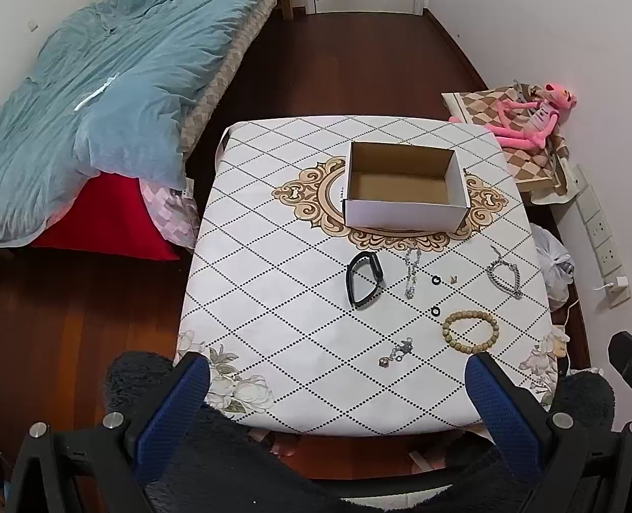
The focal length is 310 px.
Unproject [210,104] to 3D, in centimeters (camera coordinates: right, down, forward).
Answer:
(-28.7, -40.6, 73.4)

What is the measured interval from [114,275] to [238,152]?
790 mm

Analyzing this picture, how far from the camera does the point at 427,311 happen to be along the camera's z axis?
410mm

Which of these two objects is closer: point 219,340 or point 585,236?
point 219,340

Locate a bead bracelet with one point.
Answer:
(470, 331)

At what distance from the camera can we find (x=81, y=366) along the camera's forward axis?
2.797 ft

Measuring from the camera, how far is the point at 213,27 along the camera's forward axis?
2.368ft

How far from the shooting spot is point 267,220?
1.644ft

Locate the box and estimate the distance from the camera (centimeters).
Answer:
[404, 185], 50.7 centimeters

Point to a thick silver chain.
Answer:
(506,274)

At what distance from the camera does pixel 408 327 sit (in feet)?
1.320

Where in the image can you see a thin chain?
[411,271]

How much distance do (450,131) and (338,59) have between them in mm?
1316

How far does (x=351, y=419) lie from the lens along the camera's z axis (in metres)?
0.354

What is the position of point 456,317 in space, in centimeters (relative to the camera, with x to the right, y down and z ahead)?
(19.4, 8.4, 39.6)

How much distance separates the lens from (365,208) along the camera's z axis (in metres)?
0.432

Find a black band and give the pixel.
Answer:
(363, 279)

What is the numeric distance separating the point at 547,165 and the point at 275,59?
1558 mm

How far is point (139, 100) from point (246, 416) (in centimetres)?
59.7

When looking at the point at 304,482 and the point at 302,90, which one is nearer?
the point at 304,482

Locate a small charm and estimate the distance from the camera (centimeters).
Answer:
(396, 352), 38.9 centimeters

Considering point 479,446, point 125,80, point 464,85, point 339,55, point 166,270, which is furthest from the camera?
point 339,55

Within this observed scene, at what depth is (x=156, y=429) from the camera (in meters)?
0.069
